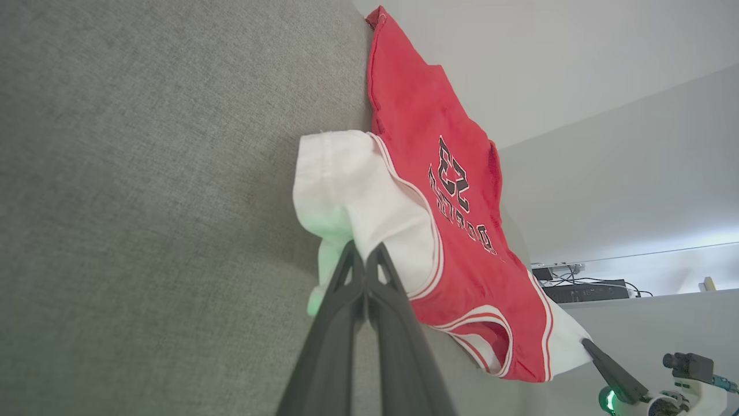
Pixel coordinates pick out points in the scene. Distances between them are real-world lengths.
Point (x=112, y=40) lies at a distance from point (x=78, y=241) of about 9.2 centimetres.
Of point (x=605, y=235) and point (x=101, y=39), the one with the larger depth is point (x=605, y=235).
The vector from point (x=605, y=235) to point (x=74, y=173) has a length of 147.1 centimetres.
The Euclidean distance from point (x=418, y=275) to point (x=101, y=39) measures 18.5 centimetres.
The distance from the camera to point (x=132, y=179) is 11.8 centimetres.
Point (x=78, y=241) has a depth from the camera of 10.2 centimetres.
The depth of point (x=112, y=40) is 12.2 centimetres.
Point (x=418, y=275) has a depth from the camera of 14.8 centimetres.
